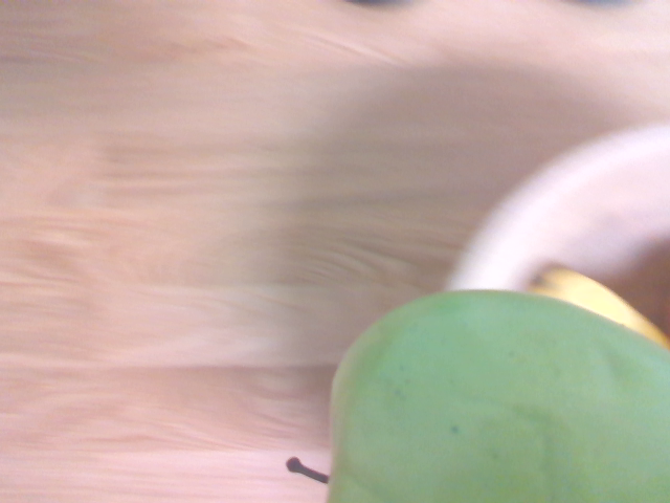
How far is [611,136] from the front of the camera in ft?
1.394

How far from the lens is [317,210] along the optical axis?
0.415 m

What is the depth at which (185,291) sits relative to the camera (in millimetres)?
403

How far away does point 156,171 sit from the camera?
41.5 cm

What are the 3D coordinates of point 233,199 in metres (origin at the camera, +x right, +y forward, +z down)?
(-0.067, 0.415, -0.030)

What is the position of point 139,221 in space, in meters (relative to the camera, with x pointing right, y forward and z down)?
(-0.126, 0.409, -0.015)

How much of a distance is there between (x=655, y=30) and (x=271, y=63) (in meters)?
0.262

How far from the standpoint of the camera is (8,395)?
15.28 inches

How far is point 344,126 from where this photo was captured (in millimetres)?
426

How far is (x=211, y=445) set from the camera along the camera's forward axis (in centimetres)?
38.9

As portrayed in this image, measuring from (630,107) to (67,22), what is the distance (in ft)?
1.249

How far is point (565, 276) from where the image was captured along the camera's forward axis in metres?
0.358

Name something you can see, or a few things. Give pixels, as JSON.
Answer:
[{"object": "apple", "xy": [504, 405]}]

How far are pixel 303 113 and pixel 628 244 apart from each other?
21.9 cm

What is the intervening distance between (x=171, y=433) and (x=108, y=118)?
20.6 cm
